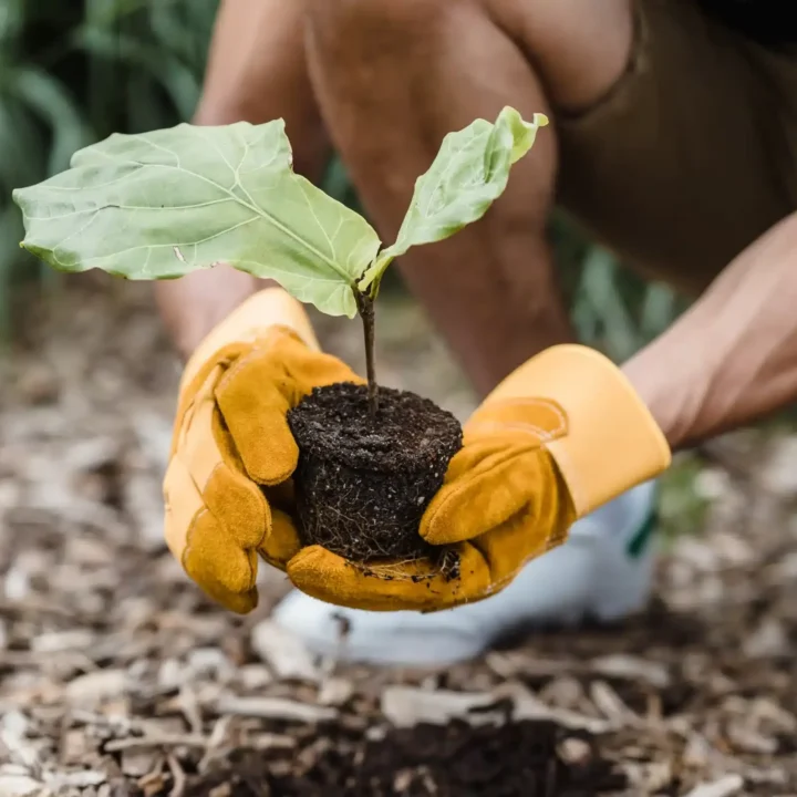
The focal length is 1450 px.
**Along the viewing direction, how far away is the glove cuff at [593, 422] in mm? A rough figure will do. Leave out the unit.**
811

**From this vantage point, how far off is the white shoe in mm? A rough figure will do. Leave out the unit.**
1080

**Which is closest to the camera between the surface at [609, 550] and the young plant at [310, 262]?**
young plant at [310, 262]

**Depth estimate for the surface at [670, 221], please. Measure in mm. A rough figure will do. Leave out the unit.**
1055

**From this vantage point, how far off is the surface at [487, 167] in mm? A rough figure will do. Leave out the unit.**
705

